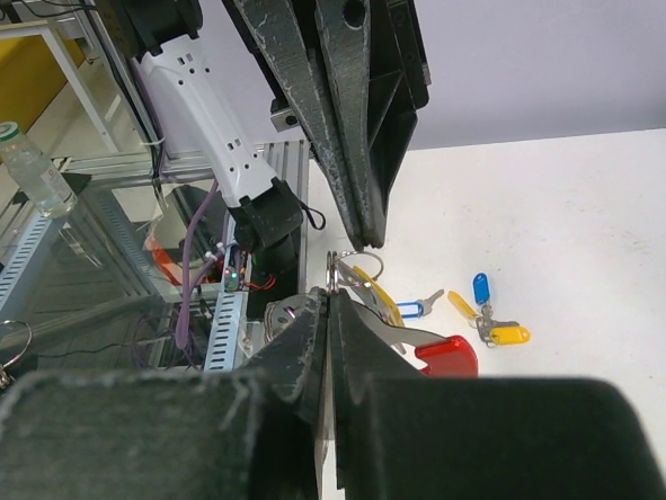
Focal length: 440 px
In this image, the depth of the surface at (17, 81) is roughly 2.38m.
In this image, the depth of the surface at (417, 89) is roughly 0.19m.
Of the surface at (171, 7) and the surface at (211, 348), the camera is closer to the surface at (171, 7).
